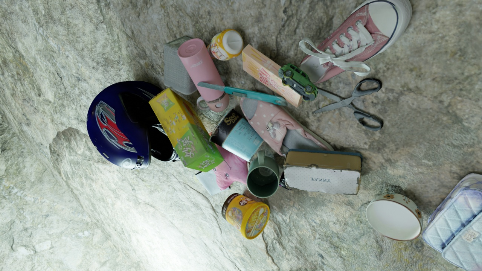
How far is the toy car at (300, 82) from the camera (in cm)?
67.5
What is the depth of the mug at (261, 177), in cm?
90.3
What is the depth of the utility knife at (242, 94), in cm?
79.3
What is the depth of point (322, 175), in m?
0.751
